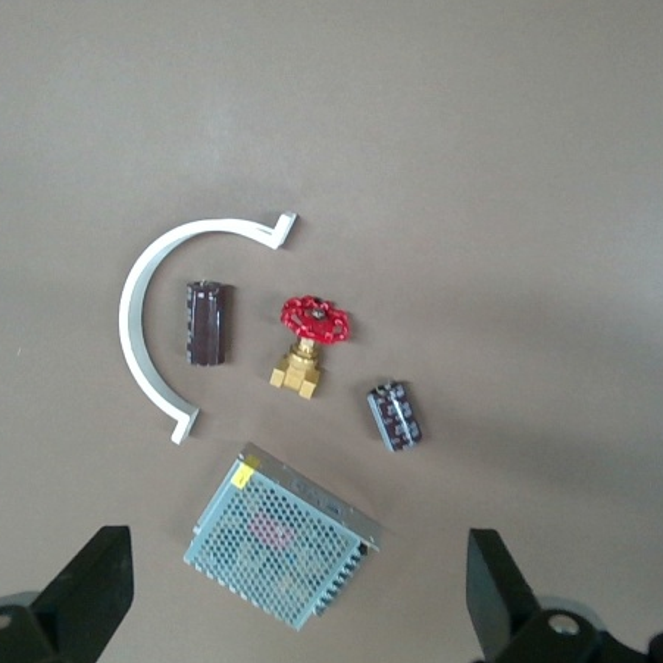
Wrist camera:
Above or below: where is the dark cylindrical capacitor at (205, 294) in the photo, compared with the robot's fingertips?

Above.

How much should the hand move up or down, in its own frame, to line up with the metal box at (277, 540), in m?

0.115 metres down.

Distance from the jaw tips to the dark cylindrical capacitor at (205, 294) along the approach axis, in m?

0.266 metres.

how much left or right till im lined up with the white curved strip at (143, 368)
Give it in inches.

5.5 inches to the left.

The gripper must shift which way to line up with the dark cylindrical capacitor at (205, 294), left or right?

Left.

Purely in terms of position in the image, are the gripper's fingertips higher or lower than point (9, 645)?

Higher.

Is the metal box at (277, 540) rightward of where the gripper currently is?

No.

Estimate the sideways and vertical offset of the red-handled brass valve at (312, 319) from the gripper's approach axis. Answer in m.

0.006 metres to the left / 0.058 metres up.

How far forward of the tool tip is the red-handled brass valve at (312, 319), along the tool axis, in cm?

24.6 centimetres.

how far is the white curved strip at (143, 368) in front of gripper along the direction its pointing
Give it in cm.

28.4 centimetres.

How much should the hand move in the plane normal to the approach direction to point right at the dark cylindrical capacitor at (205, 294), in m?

0.087 metres to the left / 0.076 metres up.

